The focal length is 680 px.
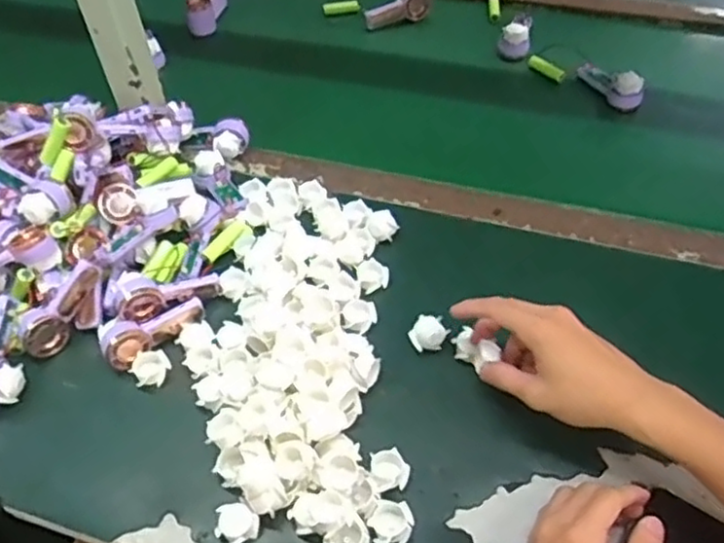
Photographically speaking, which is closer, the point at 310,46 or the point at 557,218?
the point at 557,218

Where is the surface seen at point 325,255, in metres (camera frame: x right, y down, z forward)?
(-0.035, -0.015, 0.654)

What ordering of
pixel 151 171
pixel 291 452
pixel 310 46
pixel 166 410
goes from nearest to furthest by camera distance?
pixel 291 452 → pixel 166 410 → pixel 151 171 → pixel 310 46

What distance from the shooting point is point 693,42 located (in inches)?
37.17

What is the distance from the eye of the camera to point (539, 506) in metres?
0.510

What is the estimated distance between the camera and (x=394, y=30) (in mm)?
956

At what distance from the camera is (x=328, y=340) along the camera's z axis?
0.562 metres

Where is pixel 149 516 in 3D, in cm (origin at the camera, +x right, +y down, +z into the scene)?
(-16.2, 18.7, 52.0)

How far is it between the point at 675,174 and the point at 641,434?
453mm

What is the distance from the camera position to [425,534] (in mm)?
505

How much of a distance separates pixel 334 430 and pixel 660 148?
554 millimetres

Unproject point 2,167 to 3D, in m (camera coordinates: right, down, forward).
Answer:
(-0.327, -0.094, 0.620)

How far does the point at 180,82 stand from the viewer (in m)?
1.014

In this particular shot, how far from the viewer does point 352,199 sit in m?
0.732

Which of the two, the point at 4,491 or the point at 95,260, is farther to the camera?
the point at 95,260

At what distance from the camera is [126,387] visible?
590mm

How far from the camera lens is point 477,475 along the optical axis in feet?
1.759

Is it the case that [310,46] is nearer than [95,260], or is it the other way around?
[95,260]

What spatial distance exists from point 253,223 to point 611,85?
467 mm

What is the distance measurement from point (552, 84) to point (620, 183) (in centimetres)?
15.5

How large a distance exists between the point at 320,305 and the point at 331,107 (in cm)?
49.7

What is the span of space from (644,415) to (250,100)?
758 mm

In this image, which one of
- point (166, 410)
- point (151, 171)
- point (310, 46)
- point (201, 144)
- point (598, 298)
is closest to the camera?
point (166, 410)
